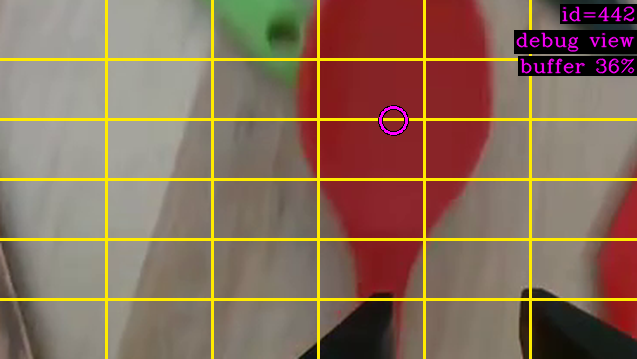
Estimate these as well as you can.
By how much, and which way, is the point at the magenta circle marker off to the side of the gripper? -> Should be 0.012 metres to the left.
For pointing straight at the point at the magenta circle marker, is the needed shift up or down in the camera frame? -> Direction: up.
